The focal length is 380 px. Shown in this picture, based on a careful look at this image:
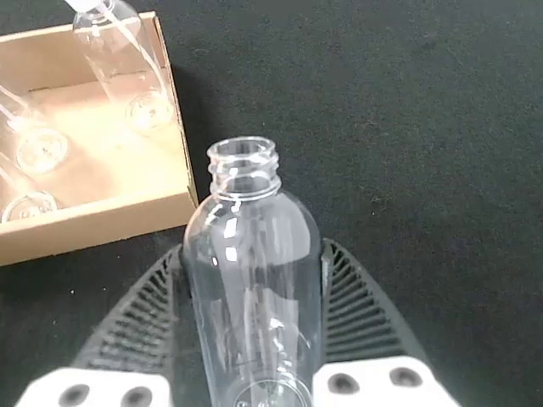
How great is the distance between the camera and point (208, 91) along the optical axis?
316mm

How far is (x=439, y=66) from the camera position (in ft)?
1.048

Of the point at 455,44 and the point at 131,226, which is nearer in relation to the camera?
the point at 131,226

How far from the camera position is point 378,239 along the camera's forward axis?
0.262 meters

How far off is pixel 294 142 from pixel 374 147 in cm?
6.0

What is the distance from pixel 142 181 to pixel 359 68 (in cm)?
19.8

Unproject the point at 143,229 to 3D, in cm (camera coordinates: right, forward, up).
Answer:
(-8.4, 26.1, -2.0)

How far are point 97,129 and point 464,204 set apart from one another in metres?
0.281

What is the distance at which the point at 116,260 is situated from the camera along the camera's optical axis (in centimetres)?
26.1

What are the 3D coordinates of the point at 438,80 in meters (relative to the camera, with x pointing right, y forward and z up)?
(0.139, 0.313, 0.097)

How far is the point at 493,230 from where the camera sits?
263 mm

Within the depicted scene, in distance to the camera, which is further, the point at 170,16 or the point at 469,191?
the point at 170,16

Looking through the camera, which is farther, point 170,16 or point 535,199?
point 170,16

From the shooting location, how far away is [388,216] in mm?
269

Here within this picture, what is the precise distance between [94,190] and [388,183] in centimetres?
21.4

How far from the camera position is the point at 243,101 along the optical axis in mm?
311

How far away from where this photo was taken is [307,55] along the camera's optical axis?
32.8cm
